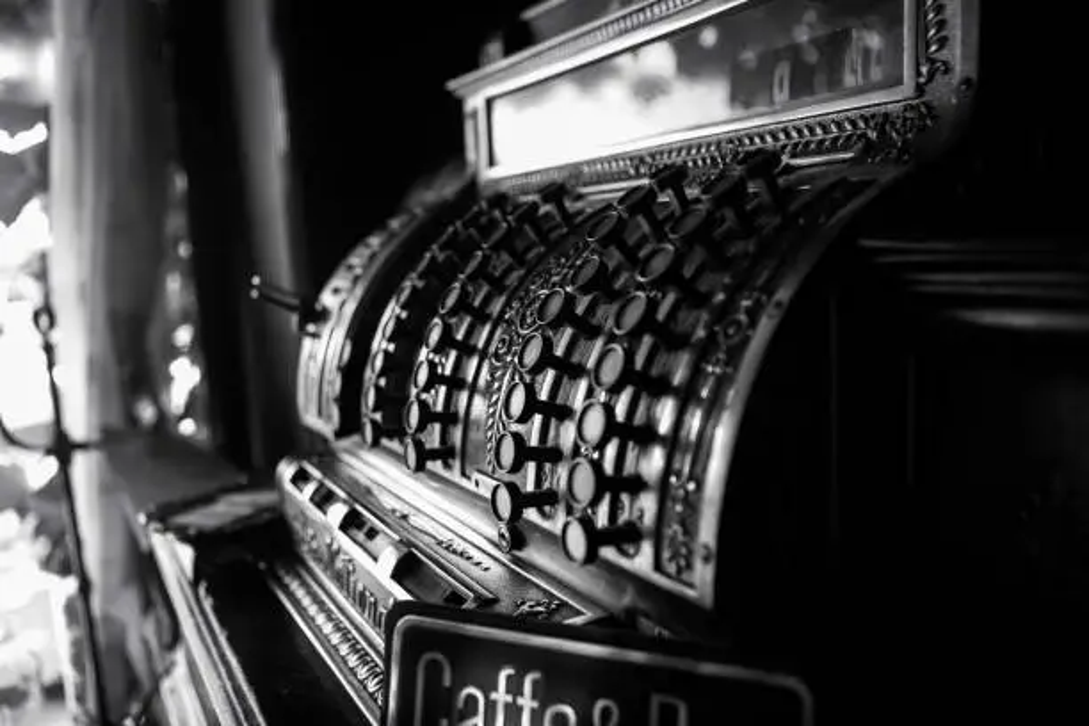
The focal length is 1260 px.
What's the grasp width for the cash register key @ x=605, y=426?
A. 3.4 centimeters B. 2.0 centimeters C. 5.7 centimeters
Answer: B.
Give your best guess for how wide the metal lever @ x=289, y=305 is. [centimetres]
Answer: 1.5 centimeters
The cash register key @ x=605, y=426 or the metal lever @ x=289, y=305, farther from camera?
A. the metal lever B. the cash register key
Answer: A.
